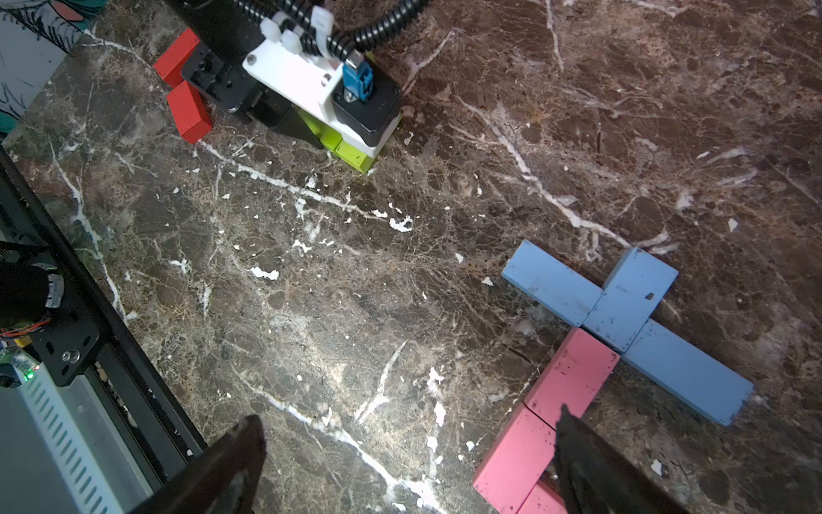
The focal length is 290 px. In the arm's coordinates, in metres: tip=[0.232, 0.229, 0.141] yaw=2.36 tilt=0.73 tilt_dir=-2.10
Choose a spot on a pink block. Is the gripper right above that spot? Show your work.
Pink block: pixel (520, 454)
Where the gripper would land: (446, 378)
Offset right in the image ≈ 0.049 m
Offset up in the image ≈ -0.040 m
Image right, in the arm's axes = (cos(yaw), sin(yaw)) = (cos(2.36), sin(2.36)) = (-0.710, 0.704)
Image up, in the arm's axes = (-sin(yaw), cos(yaw)) = (-0.704, -0.710)
Move = offset right × image right + offset up × image up = 0.049 × (-0.710, 0.704) + (-0.040) × (-0.704, -0.710) = (-0.007, 0.063) m
Goal = tip + move = (0.232, 0.229) + (-0.007, 0.063) = (0.225, 0.292) m
Distance to move = √((-0.007)² + 0.063²) = 0.063 m
Lined up (within 0.02 m)? 0.063 ≥ 0.02, so no
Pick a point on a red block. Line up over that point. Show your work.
Red block: pixel (192, 120)
Where the gripper would land: (446, 378)
Offset right in the image ≈ -0.261 m
Offset up in the image ≈ 0.239 m
Image right, in the arm's axes = (cos(yaw), sin(yaw)) = (cos(2.36), sin(2.36)) = (-0.710, 0.704)
Image up, in the arm's axes = (-sin(yaw), cos(yaw)) = (-0.704, -0.710)
Move = offset right × image right + offset up × image up = -0.261 × (-0.710, 0.704) + 0.239 × (-0.704, -0.710) = (0.017, -0.353) m
Goal = tip + move = (0.232, 0.229) + (0.017, -0.353) = (0.249, -0.124) m
Distance to move = √(0.017² + (-0.353)²) = 0.353 m
Lined up to begin with (within 0.02 m)? 0.353 ≥ 0.02, so no
